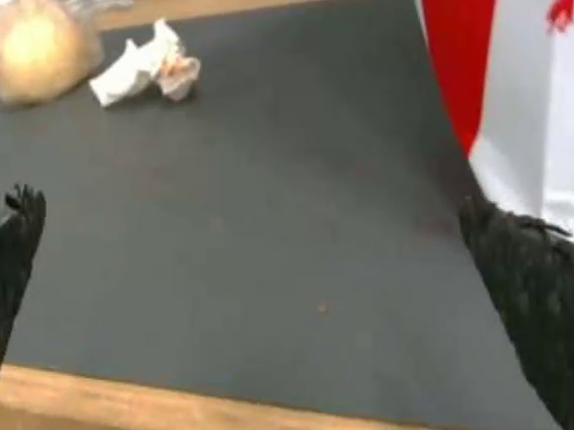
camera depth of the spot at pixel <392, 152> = 11.0 in
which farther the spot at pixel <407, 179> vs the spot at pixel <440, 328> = the spot at pixel <407, 179>
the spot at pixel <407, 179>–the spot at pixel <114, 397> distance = 6.3 in
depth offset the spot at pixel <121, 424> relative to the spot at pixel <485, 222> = 2.0 in
